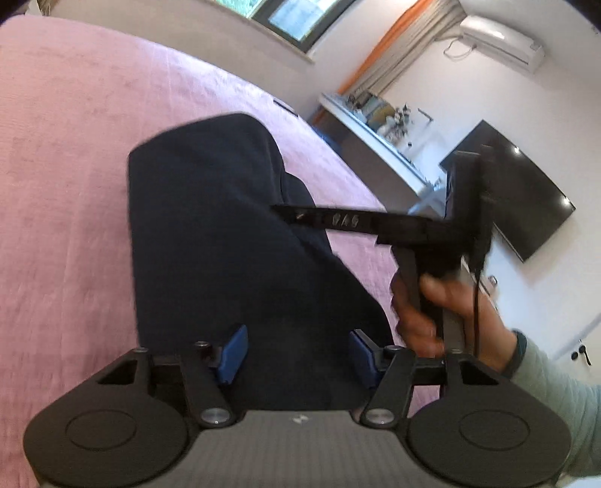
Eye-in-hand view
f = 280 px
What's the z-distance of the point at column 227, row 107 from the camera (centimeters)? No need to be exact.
71 centimeters

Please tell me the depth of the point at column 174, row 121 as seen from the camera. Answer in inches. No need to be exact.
17 inches

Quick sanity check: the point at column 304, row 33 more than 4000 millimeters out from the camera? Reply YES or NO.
NO

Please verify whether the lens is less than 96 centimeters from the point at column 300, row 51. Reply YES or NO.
NO

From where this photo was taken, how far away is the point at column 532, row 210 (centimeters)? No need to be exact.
130 centimeters

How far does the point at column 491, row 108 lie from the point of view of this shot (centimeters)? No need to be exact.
153 centimeters

